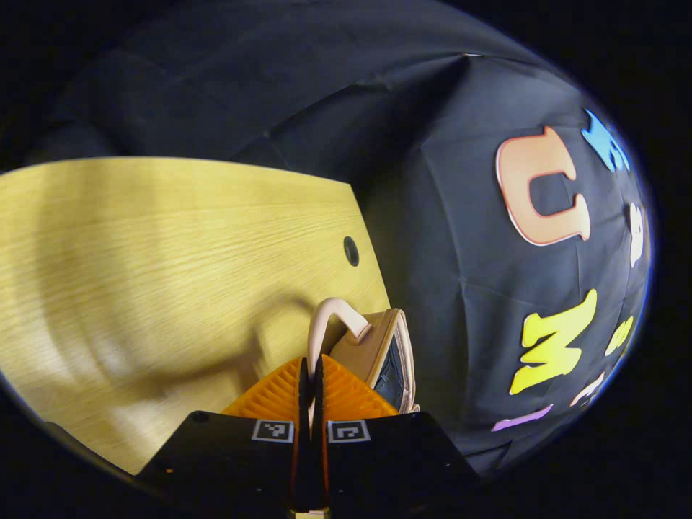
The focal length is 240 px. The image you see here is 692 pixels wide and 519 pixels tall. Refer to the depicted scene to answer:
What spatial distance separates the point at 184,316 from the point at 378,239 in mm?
439

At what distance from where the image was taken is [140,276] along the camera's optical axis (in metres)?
0.094

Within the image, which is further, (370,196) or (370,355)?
(370,196)

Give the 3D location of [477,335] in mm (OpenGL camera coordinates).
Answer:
(327, -205, -470)

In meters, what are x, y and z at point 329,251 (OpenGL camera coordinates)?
(-0.024, 0.012, -0.323)

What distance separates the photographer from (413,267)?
0.494 m

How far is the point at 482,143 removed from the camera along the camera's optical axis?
375 mm

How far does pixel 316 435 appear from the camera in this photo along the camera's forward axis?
0.063m

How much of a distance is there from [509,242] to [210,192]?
535 mm

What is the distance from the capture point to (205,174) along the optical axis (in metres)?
0.154

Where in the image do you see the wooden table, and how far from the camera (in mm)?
(145, 252), 100 mm

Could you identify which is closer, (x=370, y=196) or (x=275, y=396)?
(x=275, y=396)

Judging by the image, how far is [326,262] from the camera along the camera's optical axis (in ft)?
1.007

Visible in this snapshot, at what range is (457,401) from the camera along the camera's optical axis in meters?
0.515

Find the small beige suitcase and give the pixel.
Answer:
[391,350]

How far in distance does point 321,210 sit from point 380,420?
31.2 cm

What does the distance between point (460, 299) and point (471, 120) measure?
1.474 feet

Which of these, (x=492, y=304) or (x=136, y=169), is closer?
(x=136, y=169)

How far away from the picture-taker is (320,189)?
1.155ft
